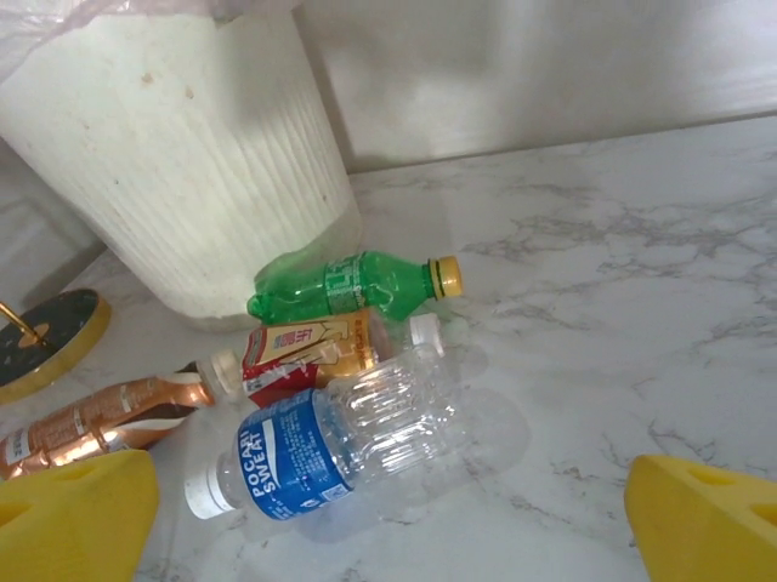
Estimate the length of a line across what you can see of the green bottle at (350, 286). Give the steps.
Physical span: about 15.6 cm
Endpoints: (256, 289), (460, 283)
Span in the image = sqrt((460 - 256)^2 + (289 - 283)^2) = 204 px
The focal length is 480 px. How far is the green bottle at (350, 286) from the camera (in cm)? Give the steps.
Depth = focal length * physical span / span in the image = 480 * 15.6 / 204 = 36.7 cm
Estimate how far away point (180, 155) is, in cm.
32.3
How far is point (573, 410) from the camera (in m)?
0.276
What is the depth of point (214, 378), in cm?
35.5
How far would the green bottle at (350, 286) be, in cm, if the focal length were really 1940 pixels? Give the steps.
Depth = focal length * physical span / span in the image = 1940 * 15.6 / 204 = 148.4 cm
